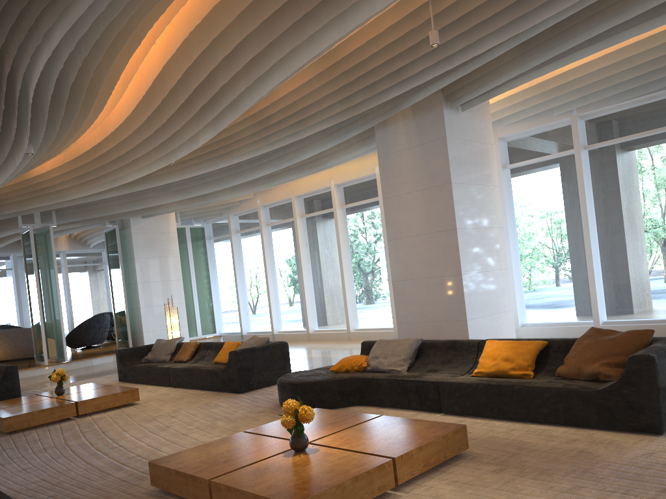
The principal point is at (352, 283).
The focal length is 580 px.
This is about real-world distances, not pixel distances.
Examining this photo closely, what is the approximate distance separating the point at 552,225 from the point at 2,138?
27.7 ft

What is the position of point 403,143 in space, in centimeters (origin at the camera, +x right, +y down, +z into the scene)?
(73, -200, 829)

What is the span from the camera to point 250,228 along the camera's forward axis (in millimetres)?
15319

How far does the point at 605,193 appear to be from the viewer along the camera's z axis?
8986mm

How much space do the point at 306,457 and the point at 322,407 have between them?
89.7 inches

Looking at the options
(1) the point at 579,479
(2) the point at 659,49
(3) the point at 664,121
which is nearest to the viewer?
(1) the point at 579,479

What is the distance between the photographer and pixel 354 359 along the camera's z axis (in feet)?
21.2

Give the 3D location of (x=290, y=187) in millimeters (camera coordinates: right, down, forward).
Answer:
(-1502, -2290, 13841)

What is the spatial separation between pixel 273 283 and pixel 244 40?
30.8ft

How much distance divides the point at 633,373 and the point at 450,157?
14.6 feet

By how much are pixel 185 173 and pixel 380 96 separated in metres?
4.64

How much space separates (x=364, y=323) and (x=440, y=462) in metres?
8.98

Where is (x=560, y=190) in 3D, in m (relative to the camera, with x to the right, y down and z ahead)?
(3.41, -1.51, 9.47)

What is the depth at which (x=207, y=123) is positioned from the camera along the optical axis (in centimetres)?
798

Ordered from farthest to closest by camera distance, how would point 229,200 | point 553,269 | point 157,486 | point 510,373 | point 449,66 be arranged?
point 229,200
point 553,269
point 449,66
point 510,373
point 157,486

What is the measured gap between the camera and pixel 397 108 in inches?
303

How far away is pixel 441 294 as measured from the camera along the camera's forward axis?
8.05 metres

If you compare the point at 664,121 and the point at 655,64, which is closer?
the point at 655,64

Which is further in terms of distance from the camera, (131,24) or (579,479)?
(131,24)

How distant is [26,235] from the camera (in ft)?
44.1

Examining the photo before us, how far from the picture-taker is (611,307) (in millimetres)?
9061

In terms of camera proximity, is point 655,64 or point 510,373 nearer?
point 510,373

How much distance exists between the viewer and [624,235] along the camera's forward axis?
8842 millimetres
